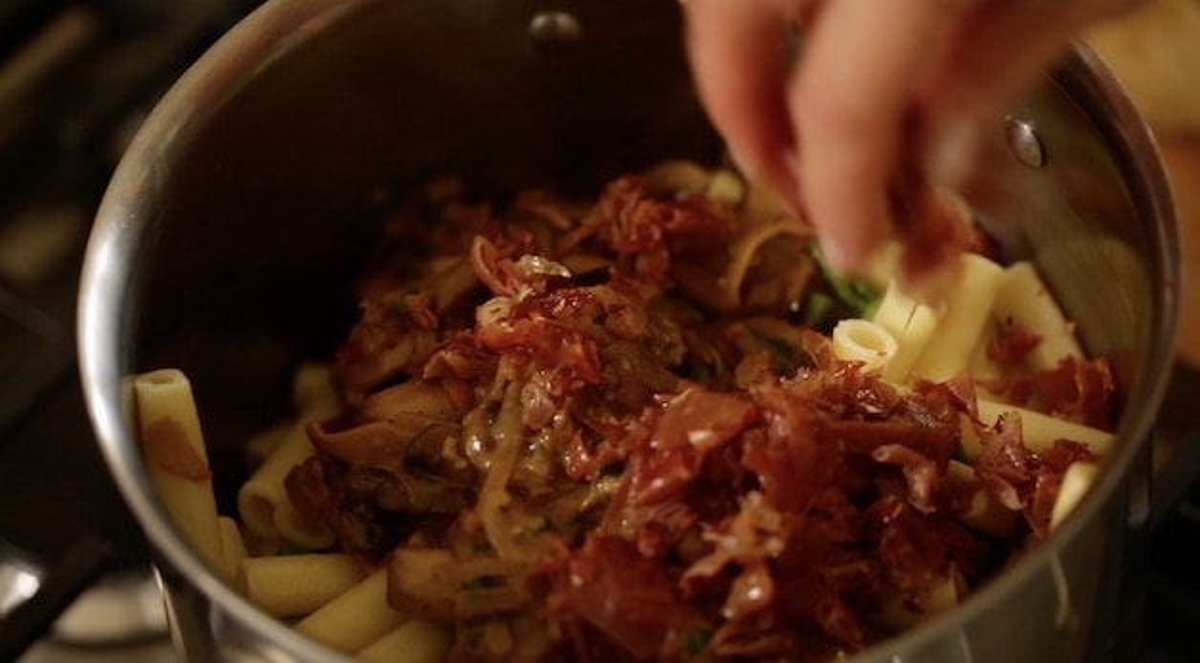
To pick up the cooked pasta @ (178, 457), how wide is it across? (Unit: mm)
roughly 12 mm

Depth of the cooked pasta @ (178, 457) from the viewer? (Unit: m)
roughly 0.486 m

